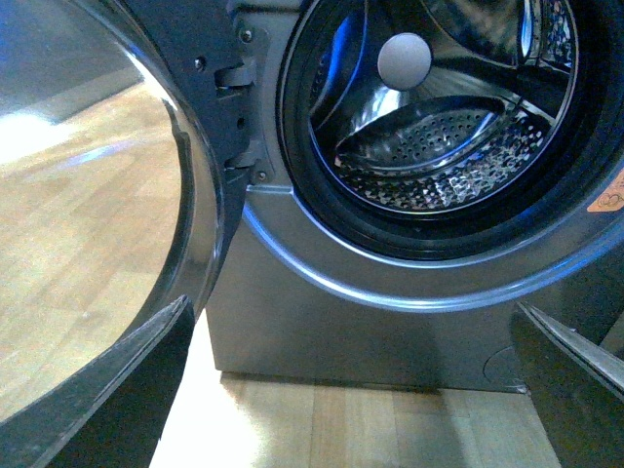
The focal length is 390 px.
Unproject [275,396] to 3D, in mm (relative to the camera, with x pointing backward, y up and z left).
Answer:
(-654, -264, 61)

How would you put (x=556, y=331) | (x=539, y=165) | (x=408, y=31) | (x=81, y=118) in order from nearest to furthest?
(x=556, y=331) → (x=81, y=118) → (x=539, y=165) → (x=408, y=31)

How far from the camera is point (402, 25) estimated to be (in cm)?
71.9

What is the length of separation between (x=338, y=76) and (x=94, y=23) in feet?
2.10

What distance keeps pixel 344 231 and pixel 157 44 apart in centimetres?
31.0

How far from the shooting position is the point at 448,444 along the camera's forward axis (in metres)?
0.59

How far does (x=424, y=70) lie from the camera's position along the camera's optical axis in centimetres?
76.4

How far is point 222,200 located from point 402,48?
600mm

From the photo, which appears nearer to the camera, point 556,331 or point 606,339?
point 556,331

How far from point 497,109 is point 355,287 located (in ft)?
1.77

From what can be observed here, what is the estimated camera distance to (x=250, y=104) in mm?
398

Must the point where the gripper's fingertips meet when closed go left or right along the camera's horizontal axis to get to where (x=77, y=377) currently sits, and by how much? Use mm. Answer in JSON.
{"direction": "left", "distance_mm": 53}

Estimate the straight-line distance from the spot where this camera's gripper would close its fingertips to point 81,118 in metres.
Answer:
0.23

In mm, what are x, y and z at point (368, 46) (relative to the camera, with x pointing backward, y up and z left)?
(-740, 370, -108)

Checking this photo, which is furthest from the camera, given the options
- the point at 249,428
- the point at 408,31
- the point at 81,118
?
the point at 408,31

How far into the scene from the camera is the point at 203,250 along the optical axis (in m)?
0.34

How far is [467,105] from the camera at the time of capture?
2.661 ft

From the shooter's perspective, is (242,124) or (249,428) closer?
(242,124)

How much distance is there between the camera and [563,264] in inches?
19.42

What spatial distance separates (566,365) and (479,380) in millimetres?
643

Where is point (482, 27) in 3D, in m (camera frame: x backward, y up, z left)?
(-0.718, 0.395, -0.318)

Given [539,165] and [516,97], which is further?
[516,97]

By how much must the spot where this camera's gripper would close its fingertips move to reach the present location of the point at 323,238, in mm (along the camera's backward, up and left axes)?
(-396, 20, -4)

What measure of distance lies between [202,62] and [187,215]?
0.13 metres

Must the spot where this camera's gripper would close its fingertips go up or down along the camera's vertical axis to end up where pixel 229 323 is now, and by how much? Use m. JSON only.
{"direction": "down", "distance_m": 0.109}

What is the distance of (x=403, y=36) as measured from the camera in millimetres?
723

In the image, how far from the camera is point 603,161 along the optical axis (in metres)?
0.42
